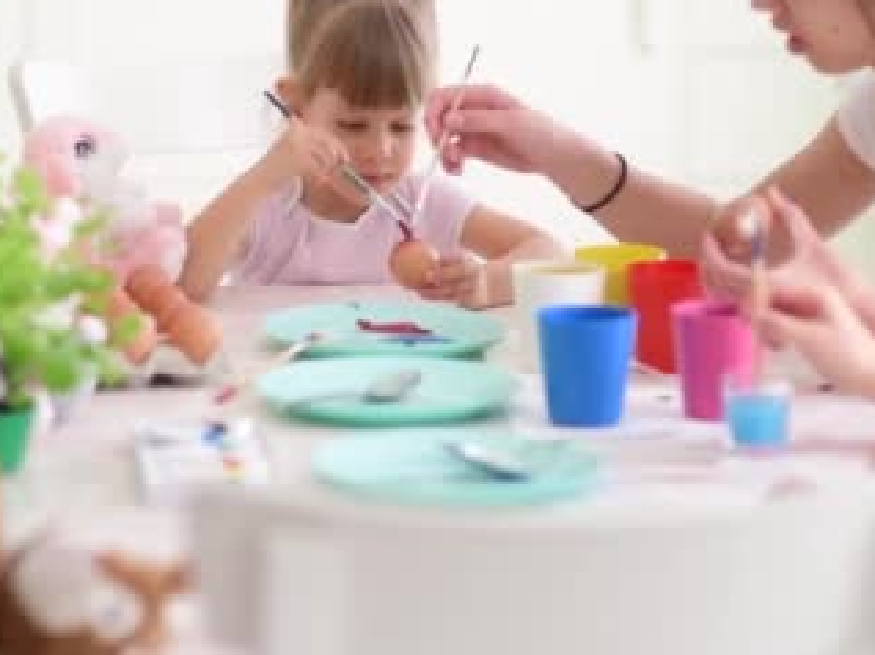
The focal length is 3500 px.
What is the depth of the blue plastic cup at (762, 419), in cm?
246.5
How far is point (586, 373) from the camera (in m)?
2.53
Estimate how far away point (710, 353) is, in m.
2.54
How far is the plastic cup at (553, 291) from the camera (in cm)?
274.1
